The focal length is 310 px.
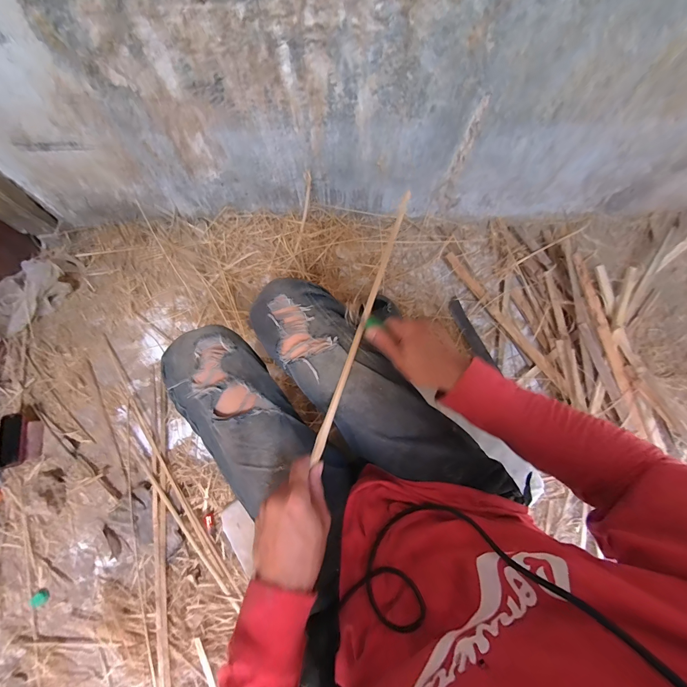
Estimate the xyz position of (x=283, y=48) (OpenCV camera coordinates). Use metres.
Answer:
(-0.113, -0.562, 0.595)

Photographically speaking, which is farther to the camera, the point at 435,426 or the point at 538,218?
the point at 538,218

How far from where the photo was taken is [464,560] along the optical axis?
35.2cm

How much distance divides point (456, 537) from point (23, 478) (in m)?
1.095

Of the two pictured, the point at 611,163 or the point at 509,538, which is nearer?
the point at 509,538

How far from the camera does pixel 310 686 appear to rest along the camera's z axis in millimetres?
409

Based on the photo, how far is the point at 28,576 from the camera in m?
0.779

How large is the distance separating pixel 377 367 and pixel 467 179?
71.9 centimetres

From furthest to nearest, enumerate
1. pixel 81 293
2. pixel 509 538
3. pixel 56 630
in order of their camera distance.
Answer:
1. pixel 81 293
2. pixel 56 630
3. pixel 509 538

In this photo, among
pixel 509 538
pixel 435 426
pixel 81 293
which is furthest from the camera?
pixel 81 293

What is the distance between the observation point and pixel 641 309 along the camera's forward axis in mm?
882

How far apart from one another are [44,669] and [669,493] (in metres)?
1.243

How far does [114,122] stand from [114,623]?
1.155m

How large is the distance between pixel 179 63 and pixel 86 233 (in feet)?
2.316

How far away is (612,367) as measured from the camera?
2.562 feet

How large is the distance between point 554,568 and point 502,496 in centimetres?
17.2

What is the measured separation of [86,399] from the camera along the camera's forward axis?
88.6cm

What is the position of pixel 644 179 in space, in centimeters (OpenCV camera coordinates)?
(86.3, -46.8, 89.3)

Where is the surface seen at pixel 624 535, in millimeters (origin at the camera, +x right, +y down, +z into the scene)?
(270, 184, 300)

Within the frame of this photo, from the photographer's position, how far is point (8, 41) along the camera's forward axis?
0.578 m

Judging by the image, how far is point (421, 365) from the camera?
0.433 meters

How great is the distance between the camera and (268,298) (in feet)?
1.475

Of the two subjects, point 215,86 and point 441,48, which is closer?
point 441,48
